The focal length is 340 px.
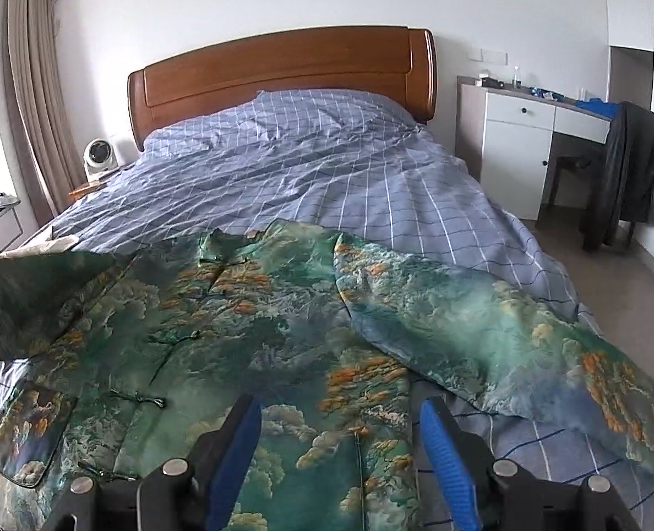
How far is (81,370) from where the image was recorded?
1.099ft

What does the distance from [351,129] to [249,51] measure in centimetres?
84.8

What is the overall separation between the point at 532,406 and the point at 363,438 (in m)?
0.171

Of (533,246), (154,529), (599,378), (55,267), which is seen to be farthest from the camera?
(533,246)

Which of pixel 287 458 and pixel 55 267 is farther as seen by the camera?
pixel 55 267

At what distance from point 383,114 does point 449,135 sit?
0.661m

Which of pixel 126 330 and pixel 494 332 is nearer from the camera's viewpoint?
pixel 494 332

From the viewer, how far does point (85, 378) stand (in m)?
0.324

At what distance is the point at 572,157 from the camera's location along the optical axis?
1562 millimetres

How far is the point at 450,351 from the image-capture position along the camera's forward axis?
0.341 m

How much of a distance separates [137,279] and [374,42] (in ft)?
5.623

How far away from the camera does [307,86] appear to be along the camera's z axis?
1.678 m

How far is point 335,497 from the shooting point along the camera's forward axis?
8.24 inches

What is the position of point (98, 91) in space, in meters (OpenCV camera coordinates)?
(-1.600, -1.296, 1.764)

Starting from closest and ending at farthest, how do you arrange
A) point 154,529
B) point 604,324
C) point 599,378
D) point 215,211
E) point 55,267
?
point 154,529, point 599,378, point 55,267, point 215,211, point 604,324

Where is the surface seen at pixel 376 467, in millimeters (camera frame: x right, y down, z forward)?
(39, 156, 228)

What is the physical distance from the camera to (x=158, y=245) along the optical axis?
1.926 feet

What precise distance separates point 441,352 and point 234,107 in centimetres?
170.1

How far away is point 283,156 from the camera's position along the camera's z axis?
1.185 meters

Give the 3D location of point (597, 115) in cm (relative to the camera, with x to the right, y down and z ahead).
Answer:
(143.9, -88.7, 127.3)

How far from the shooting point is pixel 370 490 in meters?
0.213

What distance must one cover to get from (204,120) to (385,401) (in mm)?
1716

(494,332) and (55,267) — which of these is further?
(55,267)
